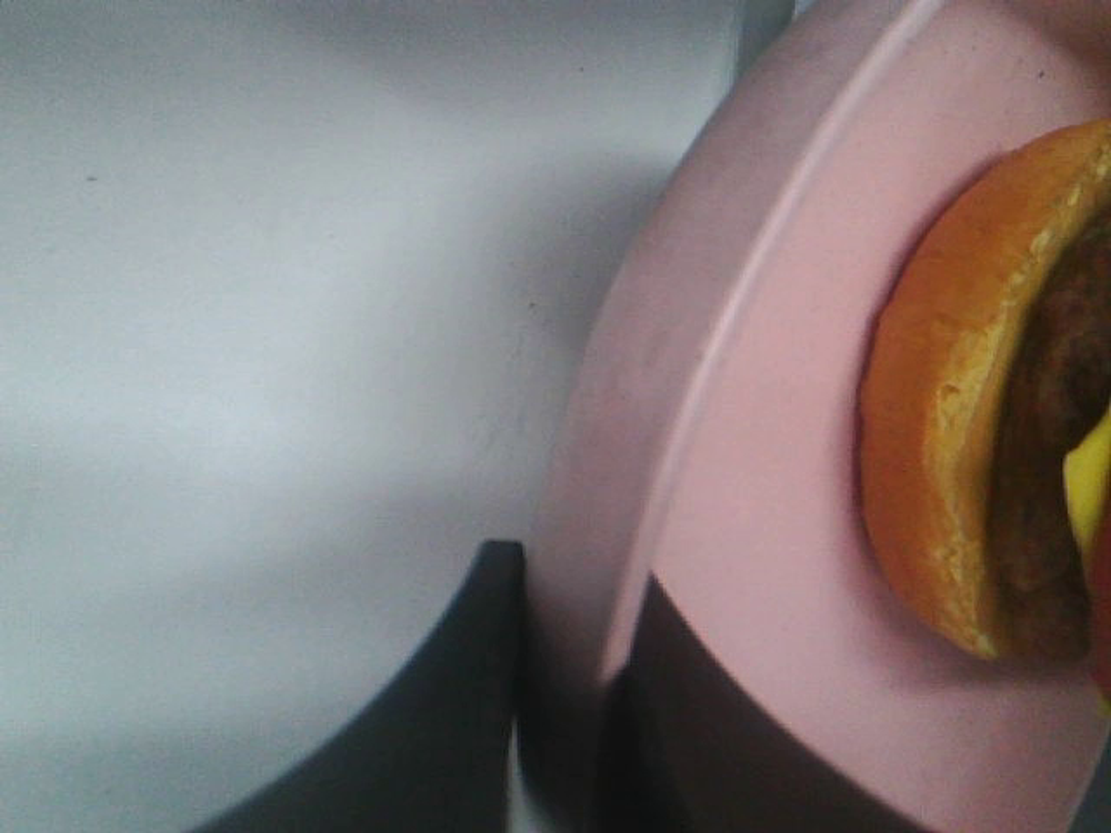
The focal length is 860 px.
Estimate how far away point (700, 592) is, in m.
0.127
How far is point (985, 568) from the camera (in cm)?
13.4
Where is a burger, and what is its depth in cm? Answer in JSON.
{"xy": [972, 436], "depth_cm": 13.0}
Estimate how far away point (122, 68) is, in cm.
16.2
